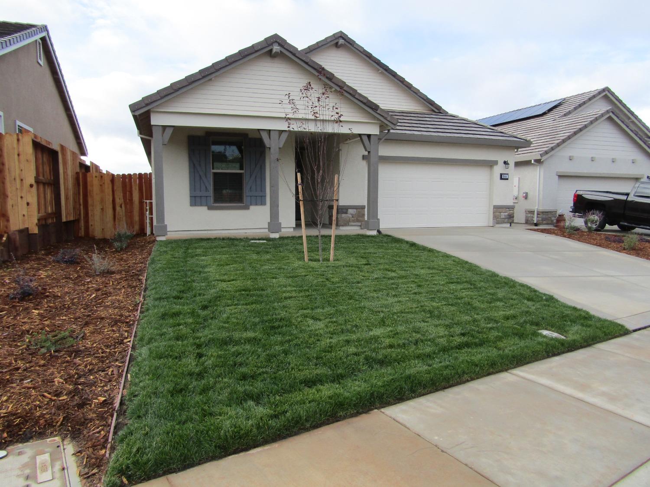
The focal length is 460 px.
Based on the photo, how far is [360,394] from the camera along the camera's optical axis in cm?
355

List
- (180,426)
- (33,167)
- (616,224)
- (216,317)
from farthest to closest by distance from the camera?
(616,224)
(33,167)
(216,317)
(180,426)

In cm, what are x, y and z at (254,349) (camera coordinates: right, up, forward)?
(-66, -99, 433)

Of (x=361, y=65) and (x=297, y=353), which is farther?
(x=361, y=65)

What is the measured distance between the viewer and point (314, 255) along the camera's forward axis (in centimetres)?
896

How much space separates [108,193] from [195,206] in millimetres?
2899

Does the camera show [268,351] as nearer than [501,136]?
Yes

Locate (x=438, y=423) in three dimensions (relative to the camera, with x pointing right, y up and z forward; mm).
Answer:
(809, -1284, 3287)

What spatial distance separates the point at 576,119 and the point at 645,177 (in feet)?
12.3

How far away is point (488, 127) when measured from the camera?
15.8 m

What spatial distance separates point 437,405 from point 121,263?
677 cm

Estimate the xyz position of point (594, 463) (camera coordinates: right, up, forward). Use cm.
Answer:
(168, -137, 288)

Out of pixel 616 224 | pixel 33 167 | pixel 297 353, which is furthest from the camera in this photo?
pixel 616 224

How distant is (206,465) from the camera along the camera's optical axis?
2768mm

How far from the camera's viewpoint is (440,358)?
172 inches

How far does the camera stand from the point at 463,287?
704 centimetres

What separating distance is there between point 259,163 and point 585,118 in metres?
13.5

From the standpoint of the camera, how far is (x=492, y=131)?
1547 cm

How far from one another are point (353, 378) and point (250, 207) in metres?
9.20

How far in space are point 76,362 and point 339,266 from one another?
4589 millimetres

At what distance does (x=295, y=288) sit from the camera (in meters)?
6.43

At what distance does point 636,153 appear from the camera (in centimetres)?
1870

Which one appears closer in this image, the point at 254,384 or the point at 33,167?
the point at 254,384
